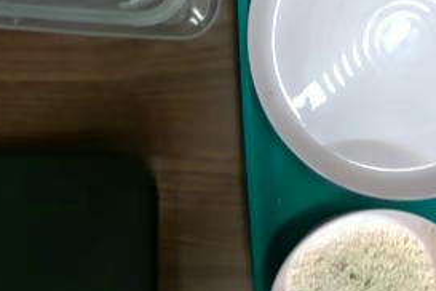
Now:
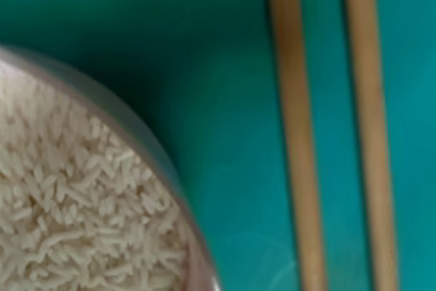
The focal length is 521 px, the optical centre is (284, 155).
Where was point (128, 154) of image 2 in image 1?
[429, 272]
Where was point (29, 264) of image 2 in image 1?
out of view
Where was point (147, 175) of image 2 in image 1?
[433, 281]
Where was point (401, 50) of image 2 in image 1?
out of view
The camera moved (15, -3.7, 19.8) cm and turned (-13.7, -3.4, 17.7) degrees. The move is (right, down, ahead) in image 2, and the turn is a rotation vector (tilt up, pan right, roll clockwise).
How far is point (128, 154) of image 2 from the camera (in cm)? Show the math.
Match in image 1: (429, 272)
Lens distortion: small
Corrected for the turn = (429, 272) rotated by (13.7, 3.4, -17.7) degrees = (470, 94)
Shift in x = 470 - 128 = 342 px
Pixels from centre = 470 - 284 = 186 px
Depth = (focal length * move right - pixels from centre * move ahead) / shift = (521 * 15 - 186 * 19.8) / 342 = (7815 - 3682.8) / 342 = 4132.2 / 342 = 12.1 cm
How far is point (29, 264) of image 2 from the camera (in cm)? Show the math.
Match in image 1: out of view, so can't triangulate
Estimated depth: about 12.3 cm
